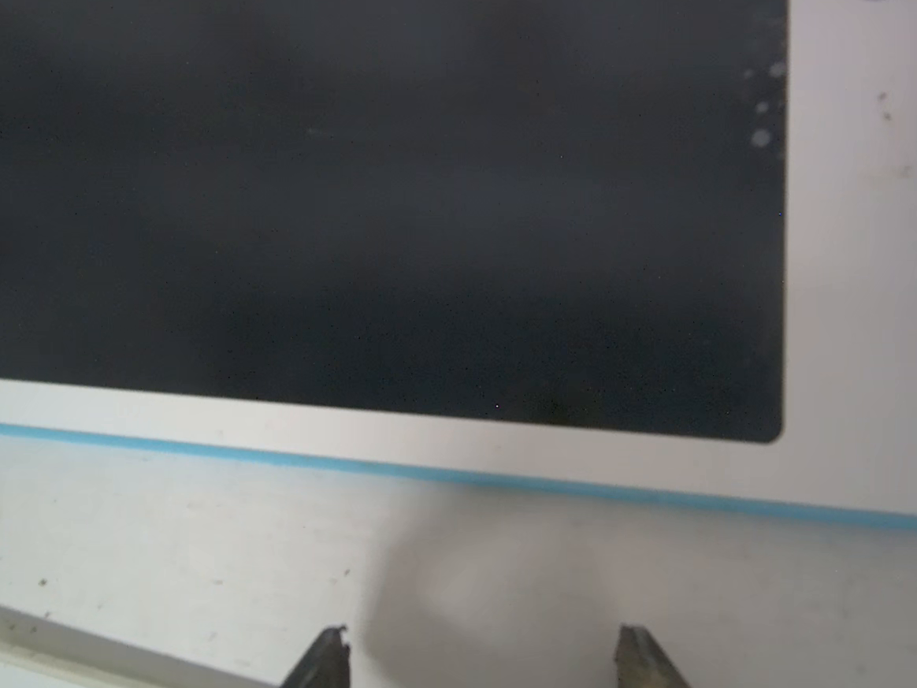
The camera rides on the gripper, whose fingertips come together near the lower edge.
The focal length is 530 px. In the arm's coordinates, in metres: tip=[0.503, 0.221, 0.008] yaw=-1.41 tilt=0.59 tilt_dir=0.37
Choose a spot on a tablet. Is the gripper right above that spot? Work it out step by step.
Tablet: at (421, 178)
Where the gripper would land: (470, 661)
Offset right in the picture ≈ -0.010 m
Offset up in the picture ≈ 0.084 m
Picture right, in the arm's axes = (cos(yaw), sin(yaw)) = (cos(-1.41), sin(-1.41)) = (0.160, -0.987)
Picture up, in the arm's axes = (-sin(yaw), cos(yaw)) = (0.987, 0.160)
Move = offset right × picture right + offset up × picture up = -0.010 × (0.160, -0.987) + 0.084 × (0.987, 0.160) = (0.081, 0.023) m
Target = tip + move = (0.503, 0.221) + (0.081, 0.023) = (0.584, 0.244) m
Length of the move = √(0.081² + 0.023²) = 0.084 m
Lined up (within 0.02 m)? 0.084 ≥ 0.02, so no
